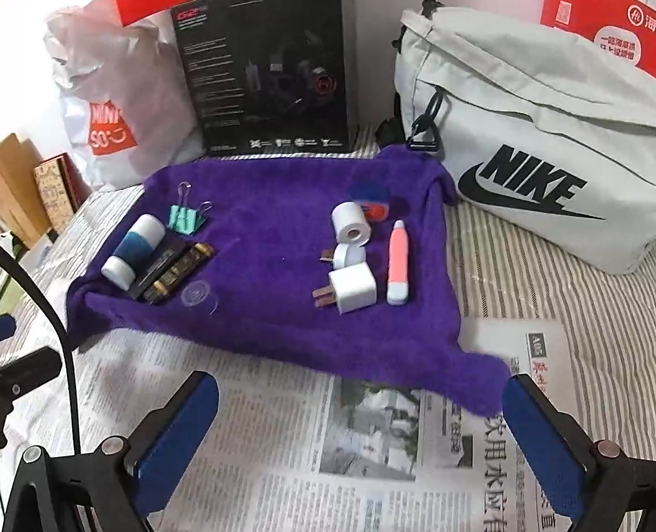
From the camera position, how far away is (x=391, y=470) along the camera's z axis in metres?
0.176

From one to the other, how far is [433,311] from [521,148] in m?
0.163

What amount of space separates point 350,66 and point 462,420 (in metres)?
0.391

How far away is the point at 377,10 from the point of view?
0.336m

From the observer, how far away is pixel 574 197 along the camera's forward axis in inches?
8.83

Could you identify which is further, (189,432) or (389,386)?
(389,386)

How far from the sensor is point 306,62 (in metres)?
0.332

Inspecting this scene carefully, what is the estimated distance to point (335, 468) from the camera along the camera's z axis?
0.595 ft

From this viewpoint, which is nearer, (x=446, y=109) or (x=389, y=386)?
(x=389, y=386)

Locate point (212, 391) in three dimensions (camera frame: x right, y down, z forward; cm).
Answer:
(-4.0, 4.2, 10.3)

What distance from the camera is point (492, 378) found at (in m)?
0.177

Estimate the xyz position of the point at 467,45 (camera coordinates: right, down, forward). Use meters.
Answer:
(0.116, -0.197, 0.228)

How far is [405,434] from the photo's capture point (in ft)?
0.625

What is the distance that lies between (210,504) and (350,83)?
44.2 cm

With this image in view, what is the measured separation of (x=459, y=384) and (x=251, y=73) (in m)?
0.390

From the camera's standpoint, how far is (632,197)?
7.29 inches

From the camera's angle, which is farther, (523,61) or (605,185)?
(523,61)

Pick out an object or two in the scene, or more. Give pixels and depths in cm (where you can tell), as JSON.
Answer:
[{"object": "clear round disc", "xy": [198, 297]}, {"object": "blue-and-white cylinder", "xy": [132, 249], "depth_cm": 29.2}, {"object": "black box", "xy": [273, 68], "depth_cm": 34.2}, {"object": "pale fabric bag", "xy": [572, 144], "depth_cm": 21.1}, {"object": "fuzzy purple towel", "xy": [273, 236], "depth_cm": 31.9}, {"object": "white plug adapter", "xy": [351, 289], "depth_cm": 23.6}]
